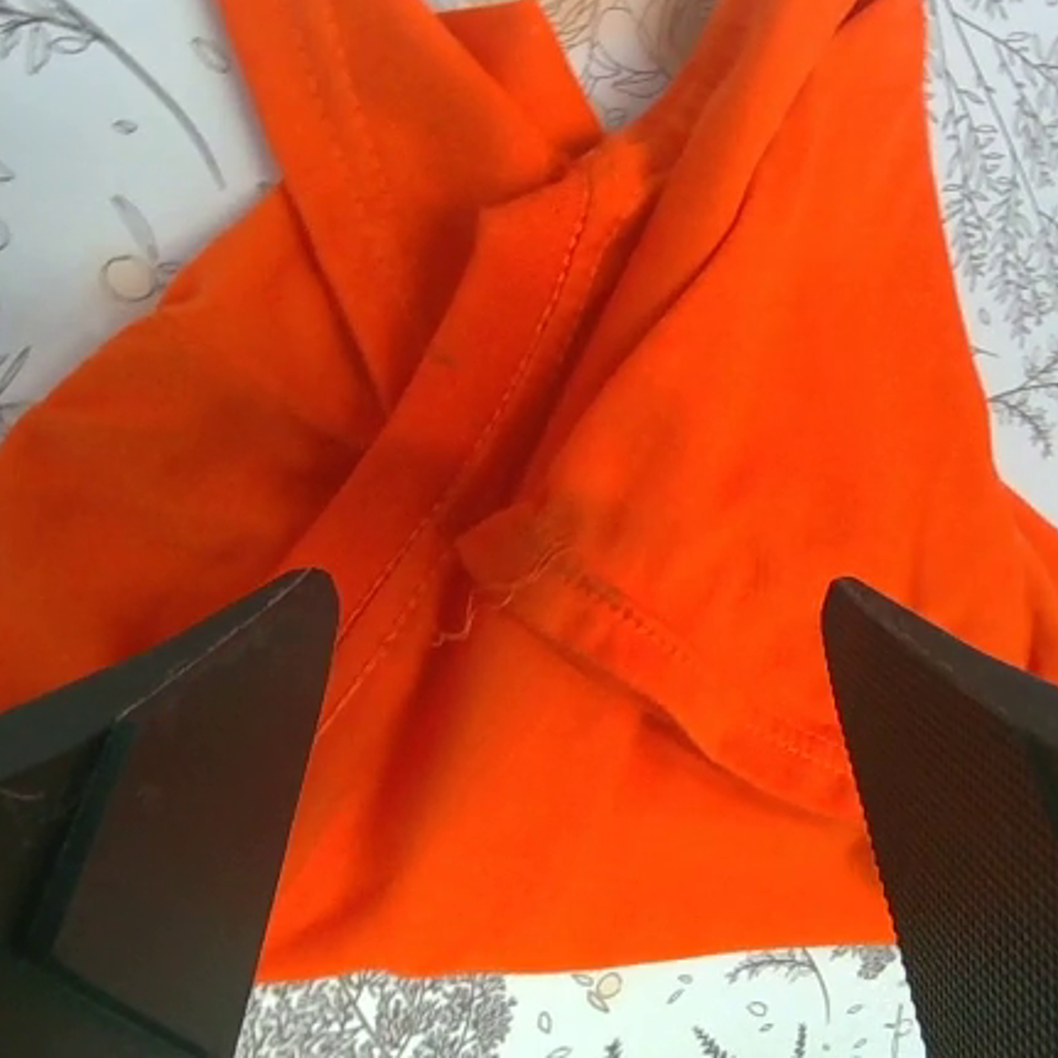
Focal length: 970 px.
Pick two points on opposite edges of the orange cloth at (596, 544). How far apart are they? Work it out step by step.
True size ≈ 19.8 cm
Edges: (584, 107), (609, 963)
Size in pixels = √((609 − 584)² + (963 − 107)²) = 856 px
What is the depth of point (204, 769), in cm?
10.1
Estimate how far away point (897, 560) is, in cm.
23.6
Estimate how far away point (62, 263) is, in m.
0.163
